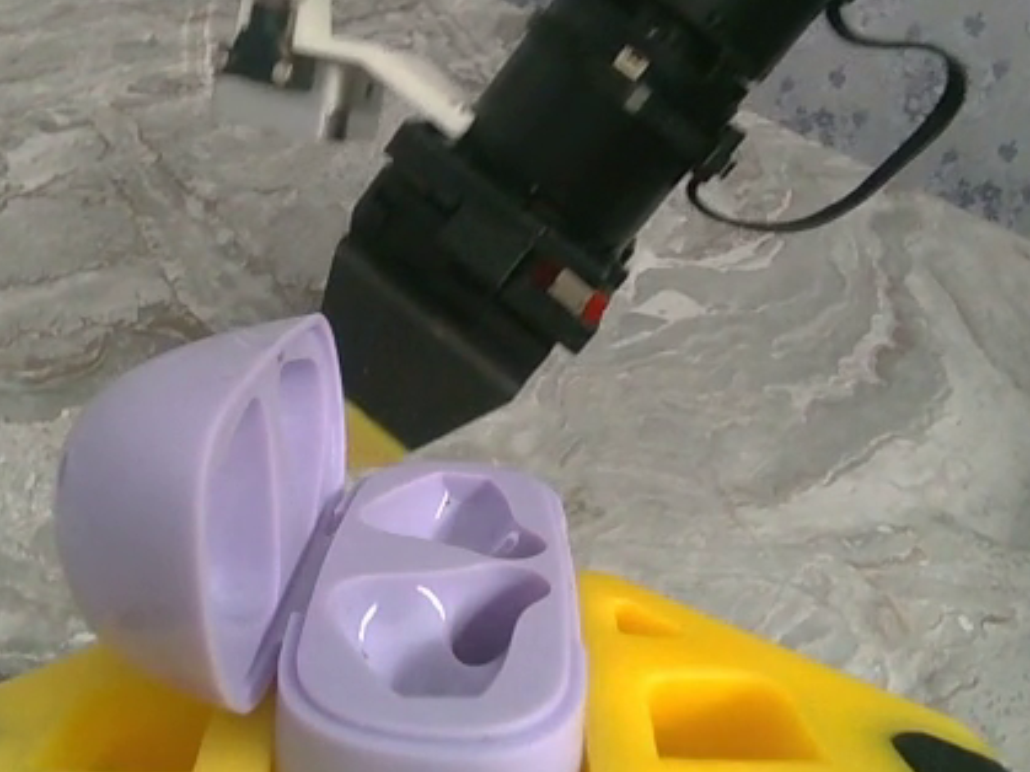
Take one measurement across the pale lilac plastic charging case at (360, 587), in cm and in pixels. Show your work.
Actual size ≈ 3.6 cm
Opposite edges: (72, 587), (573, 587)
Size in pixels = 573 - 72 = 501 px
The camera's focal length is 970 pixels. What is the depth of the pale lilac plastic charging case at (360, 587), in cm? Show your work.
Depth = focal length * actual size / size in pixels = 970 * 3.6 / 501 = 7.0 cm
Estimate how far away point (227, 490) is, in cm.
6.7
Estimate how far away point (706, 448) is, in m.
0.382
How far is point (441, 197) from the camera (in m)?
0.239
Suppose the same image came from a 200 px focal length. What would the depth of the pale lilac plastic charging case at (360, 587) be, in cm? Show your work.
Depth = focal length * actual size / size in pixels = 200 * 3.6 / 501 = 1.4 cm
